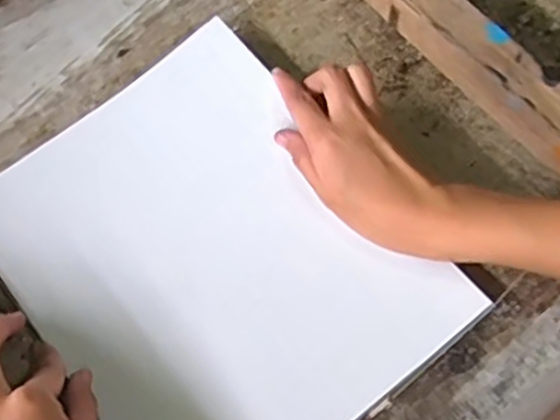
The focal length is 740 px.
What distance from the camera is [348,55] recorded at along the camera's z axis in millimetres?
525

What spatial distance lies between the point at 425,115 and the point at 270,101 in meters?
0.107

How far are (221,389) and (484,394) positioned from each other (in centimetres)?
15.1

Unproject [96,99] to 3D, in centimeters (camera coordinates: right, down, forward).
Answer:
(-13.0, -7.9, 51.4)

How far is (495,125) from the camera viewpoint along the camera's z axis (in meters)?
0.492

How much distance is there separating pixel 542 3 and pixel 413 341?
0.897 ft

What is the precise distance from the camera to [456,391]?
0.431 m

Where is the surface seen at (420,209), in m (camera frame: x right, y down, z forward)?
(0.079, 0.000, 0.422)

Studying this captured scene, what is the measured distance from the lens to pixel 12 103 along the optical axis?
1.683 feet

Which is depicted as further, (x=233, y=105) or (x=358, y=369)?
(x=233, y=105)

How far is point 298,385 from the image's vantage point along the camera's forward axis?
1.379ft

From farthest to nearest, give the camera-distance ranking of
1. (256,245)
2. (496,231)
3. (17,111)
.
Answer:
(17,111) → (256,245) → (496,231)

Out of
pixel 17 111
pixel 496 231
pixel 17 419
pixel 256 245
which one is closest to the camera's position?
pixel 17 419

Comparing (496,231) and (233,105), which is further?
(233,105)

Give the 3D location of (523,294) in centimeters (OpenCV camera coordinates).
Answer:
(14.7, 5.1, 45.3)

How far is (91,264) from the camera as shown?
0.450 m

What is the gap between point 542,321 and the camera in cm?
44.6

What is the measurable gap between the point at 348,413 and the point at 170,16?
1.019 ft

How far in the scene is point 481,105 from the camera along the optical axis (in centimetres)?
49.2

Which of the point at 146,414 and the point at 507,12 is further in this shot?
the point at 507,12

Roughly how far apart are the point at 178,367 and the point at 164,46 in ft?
0.775

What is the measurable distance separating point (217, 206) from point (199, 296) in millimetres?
60

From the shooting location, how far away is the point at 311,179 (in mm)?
453
